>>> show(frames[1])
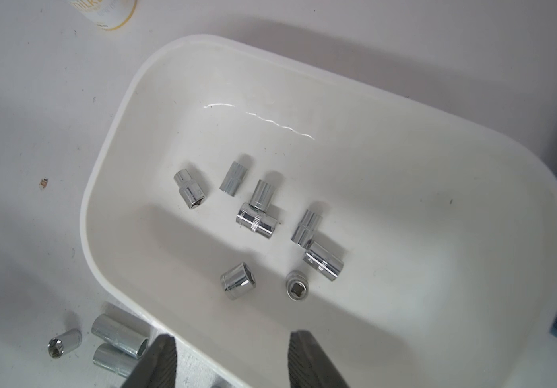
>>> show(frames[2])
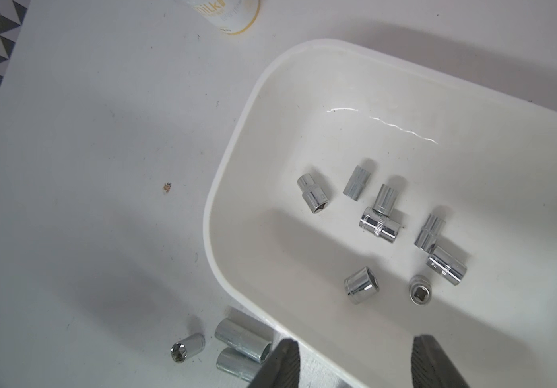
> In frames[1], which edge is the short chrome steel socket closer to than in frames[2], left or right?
left
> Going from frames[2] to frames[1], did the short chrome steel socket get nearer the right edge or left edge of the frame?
left edge
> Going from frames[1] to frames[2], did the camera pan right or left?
left
